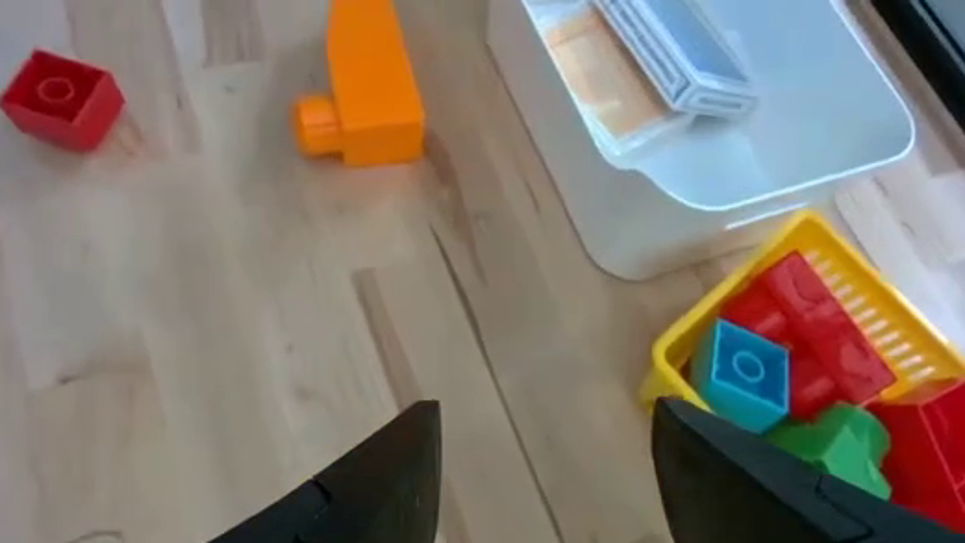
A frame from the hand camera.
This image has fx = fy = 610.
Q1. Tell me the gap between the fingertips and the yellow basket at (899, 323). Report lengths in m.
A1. 0.224 m.

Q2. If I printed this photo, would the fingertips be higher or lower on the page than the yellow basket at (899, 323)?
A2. Lower.

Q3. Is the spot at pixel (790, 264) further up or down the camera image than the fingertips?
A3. Up.

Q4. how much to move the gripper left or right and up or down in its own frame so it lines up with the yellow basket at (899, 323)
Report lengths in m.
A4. 0.163 m to the right, 0.033 m down.

